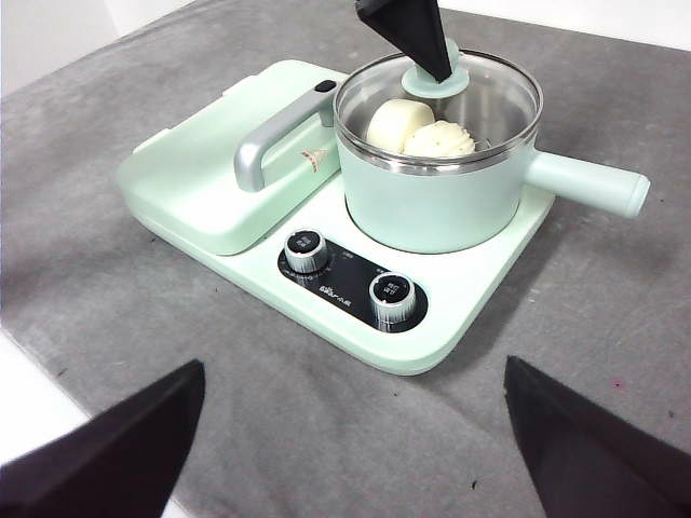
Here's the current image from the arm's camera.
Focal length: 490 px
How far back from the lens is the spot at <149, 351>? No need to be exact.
roughly 42 cm
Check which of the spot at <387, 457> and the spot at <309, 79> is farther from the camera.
the spot at <309, 79>
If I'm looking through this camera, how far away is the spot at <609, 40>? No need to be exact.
roughly 68 cm
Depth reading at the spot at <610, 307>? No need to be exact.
roughly 40 cm
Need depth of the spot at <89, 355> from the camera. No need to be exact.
roughly 42 cm
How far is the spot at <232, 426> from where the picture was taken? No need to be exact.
roughly 37 cm
